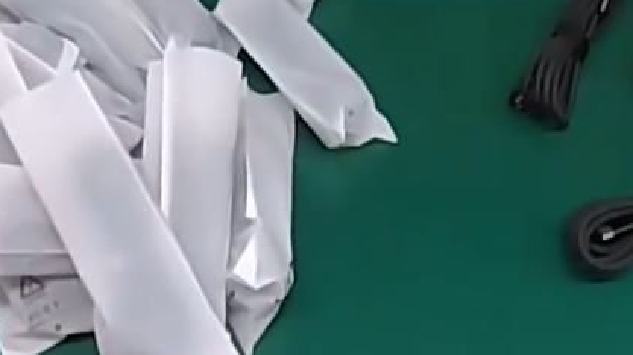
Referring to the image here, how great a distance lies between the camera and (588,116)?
20.60 inches

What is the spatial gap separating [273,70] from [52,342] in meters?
0.186

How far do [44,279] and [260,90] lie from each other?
160 millimetres

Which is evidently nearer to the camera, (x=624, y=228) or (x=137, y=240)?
(x=137, y=240)

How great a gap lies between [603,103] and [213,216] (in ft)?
0.804

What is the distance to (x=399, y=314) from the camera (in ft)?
1.456

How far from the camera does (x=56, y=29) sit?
1.629 feet

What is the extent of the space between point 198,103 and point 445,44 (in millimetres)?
189

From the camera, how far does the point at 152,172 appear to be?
1.450 ft

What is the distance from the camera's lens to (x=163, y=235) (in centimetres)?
40.9

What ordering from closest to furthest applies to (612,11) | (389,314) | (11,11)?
(389,314) < (11,11) < (612,11)

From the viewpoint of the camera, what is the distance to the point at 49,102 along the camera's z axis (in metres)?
0.434

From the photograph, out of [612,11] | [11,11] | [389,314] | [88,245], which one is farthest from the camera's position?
[612,11]

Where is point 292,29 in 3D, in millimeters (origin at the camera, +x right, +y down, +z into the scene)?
(-14, -84, 524)

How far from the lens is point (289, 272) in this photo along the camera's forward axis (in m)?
0.430

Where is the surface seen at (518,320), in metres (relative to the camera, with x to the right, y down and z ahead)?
(0.099, 0.070, 0.440)

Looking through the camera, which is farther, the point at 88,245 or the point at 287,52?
the point at 287,52

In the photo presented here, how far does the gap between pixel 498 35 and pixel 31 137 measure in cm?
28.7

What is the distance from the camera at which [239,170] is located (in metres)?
0.460

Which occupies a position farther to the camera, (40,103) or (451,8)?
(451,8)

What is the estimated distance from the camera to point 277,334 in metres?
0.440

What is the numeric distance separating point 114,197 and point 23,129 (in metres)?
0.056

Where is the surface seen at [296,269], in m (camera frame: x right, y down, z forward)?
(-0.010, 0.045, 0.451)
